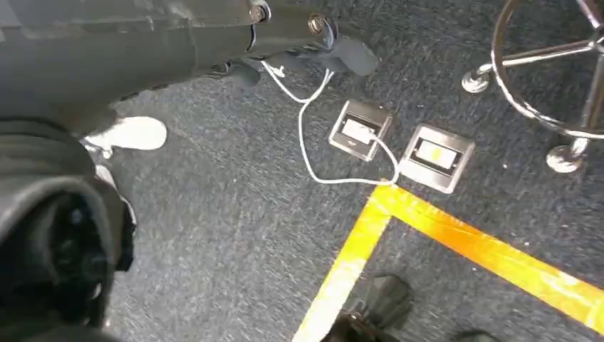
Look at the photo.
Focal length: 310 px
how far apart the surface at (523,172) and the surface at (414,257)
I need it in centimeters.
28.3
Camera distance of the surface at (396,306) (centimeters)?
66.5
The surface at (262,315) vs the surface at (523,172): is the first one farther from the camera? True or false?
true
